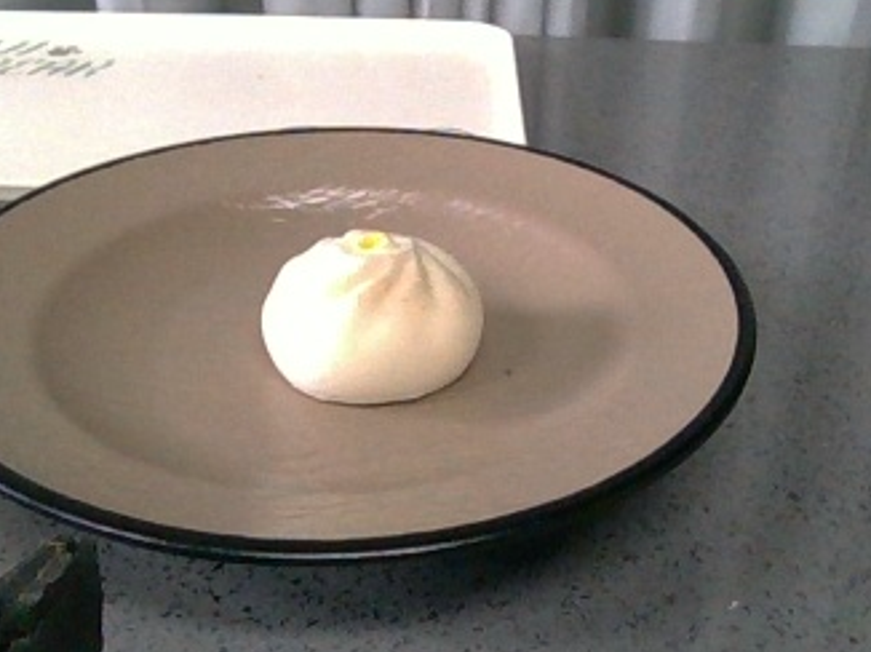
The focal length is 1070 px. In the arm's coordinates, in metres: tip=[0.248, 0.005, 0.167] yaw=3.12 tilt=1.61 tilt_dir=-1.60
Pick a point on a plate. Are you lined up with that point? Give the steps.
Plate: pixel (81, 356)
Spot straight below the gripper: below the image
Offset right in the image ≈ -0.104 m
Offset up in the image ≈ 0.176 m
Image right, in the arm's axes = (cos(yaw), sin(yaw)) = (cos(3.12), sin(3.12)) = (-1.000, 0.022)
Image up, in the arm's axes = (-sin(yaw), cos(yaw)) = (-0.022, -1.000)
Move = offset right * image right + offset up * image up = -0.104 * (-1.000, 0.022) + 0.176 * (-0.022, -1.000) = (0.100, -0.178) m
Target = tip + move = (0.248, 0.005) + (0.100, -0.178) = (0.348, -0.173) m
Length of the move = sqrt(0.100^2 + (-0.178)^2) = 0.204 m
Lined up (within 0.02 m)? 0.204 >= 0.02, so no
